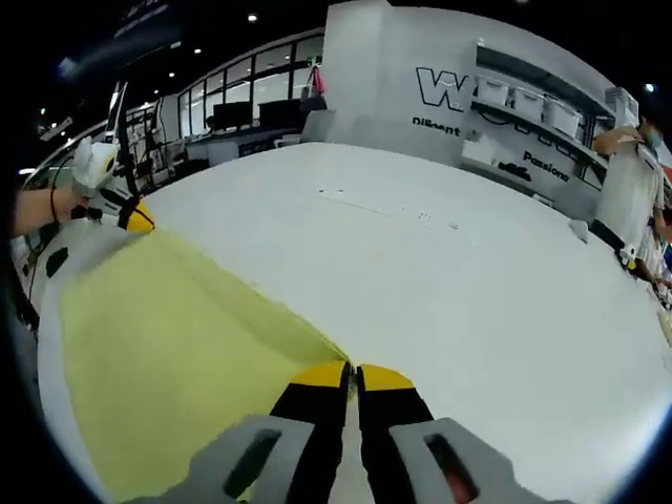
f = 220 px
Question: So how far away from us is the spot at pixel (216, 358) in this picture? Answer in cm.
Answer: 11.7

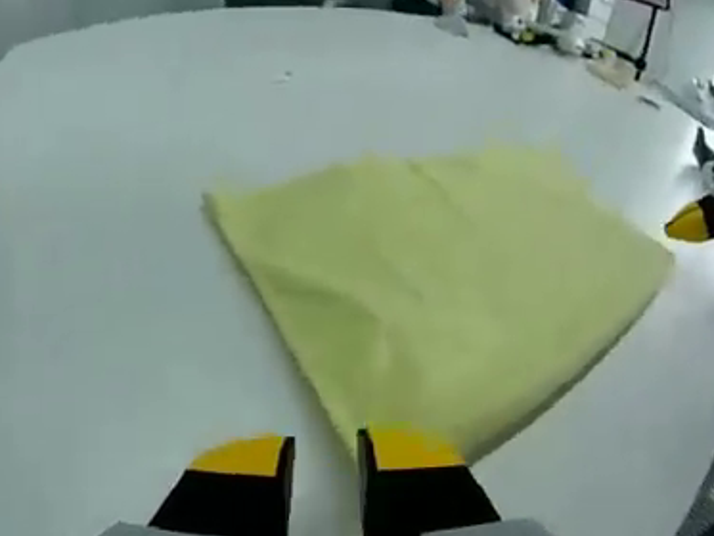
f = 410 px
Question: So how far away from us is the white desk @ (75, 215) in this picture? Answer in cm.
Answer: 22.9

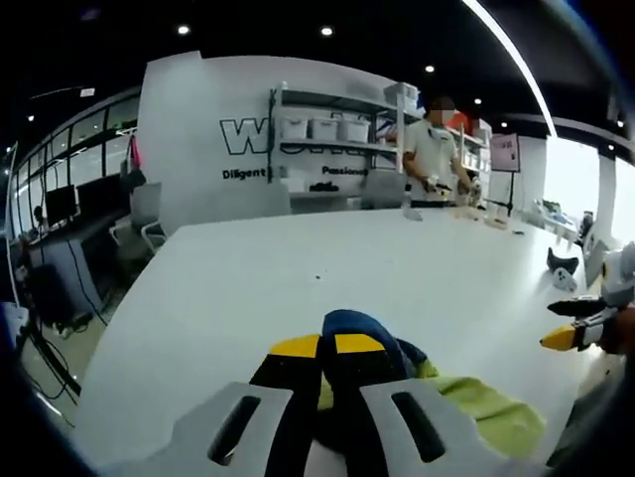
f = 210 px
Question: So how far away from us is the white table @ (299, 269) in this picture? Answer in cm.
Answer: 50.2

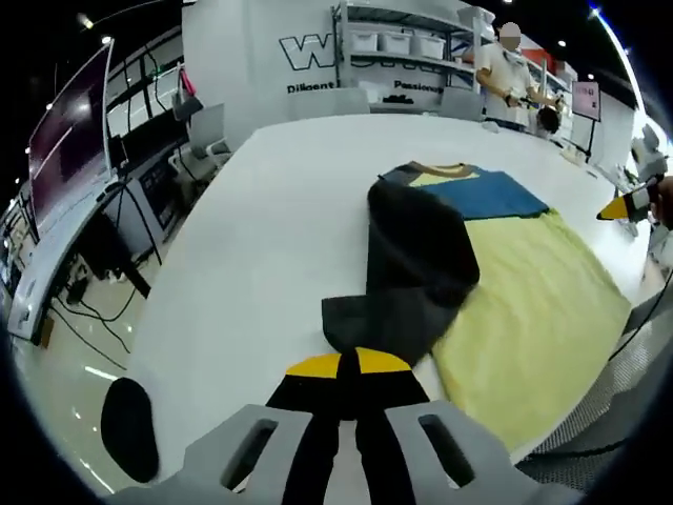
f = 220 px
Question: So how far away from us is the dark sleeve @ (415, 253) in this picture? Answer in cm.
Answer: 18.1

